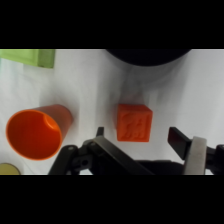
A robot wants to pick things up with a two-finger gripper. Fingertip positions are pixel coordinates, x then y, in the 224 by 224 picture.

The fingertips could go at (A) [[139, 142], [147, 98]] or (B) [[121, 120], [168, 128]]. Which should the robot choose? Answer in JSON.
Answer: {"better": "A", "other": "finger_hits_object"}

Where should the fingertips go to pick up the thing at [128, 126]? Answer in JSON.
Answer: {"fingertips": [[107, 120], [155, 125]]}

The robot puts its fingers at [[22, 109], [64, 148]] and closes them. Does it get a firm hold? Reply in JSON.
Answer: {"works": true}

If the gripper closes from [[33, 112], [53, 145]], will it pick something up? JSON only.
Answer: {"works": false, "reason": "too_narrow"}

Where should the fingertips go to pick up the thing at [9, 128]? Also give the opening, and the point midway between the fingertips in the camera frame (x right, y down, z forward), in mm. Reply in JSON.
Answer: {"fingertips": [[23, 106], [61, 150]], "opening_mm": 90, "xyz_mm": [-110, 26, 194]}

